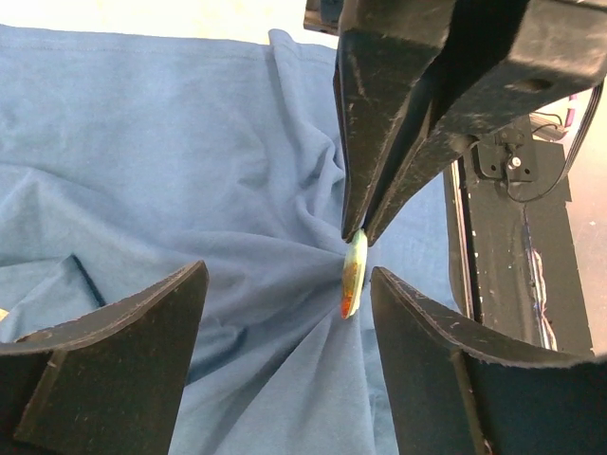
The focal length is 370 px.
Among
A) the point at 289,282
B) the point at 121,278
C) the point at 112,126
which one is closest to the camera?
the point at 289,282

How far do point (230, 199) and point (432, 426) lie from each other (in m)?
0.249

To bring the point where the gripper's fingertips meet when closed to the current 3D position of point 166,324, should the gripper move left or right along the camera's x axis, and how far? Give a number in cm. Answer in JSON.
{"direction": "left", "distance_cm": 3.3}

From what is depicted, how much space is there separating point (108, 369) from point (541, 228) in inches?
15.85

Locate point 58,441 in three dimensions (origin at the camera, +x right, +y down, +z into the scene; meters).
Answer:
(-0.043, 0.038, 0.065)

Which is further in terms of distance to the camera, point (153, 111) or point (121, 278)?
point (153, 111)

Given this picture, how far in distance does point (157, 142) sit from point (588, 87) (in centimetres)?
29.0

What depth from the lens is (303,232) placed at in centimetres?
31.0

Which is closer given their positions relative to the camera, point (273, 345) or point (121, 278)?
point (273, 345)

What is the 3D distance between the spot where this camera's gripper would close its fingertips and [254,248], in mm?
85

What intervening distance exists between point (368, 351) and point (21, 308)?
0.251 meters

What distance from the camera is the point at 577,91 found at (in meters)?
0.080

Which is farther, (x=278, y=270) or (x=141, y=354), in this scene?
(x=278, y=270)

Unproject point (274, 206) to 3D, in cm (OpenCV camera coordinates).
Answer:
(-2.3, -2.0, 31.0)

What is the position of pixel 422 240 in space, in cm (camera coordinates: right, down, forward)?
(10.8, 0.9, 33.4)

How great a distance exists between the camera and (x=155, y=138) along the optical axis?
0.992ft

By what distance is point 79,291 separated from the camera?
0.856 feet

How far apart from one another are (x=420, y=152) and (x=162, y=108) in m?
0.258

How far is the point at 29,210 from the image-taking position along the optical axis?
26.4 cm

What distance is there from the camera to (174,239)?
283 millimetres

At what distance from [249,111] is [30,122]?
0.558 feet

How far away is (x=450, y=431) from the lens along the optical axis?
7.1 cm

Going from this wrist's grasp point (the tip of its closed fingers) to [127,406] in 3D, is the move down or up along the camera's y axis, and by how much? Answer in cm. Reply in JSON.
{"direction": "down", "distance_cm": 2.3}

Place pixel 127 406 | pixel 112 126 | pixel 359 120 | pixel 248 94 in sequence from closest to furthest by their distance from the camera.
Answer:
pixel 127 406
pixel 359 120
pixel 112 126
pixel 248 94

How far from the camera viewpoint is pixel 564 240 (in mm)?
369

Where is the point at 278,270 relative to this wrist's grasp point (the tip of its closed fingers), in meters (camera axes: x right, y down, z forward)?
(-0.008, 0.006, 0.067)

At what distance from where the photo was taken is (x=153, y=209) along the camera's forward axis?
28.7 cm
